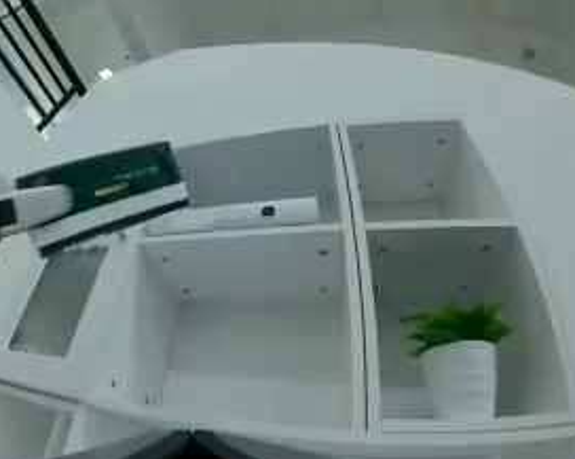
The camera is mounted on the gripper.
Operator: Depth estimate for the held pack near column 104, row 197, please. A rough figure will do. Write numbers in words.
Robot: twenty-six centimetres
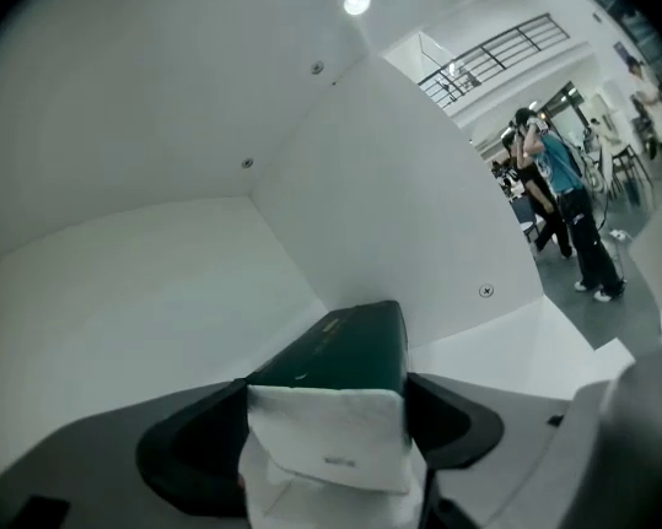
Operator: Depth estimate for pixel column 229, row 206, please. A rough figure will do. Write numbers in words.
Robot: twenty-one centimetres
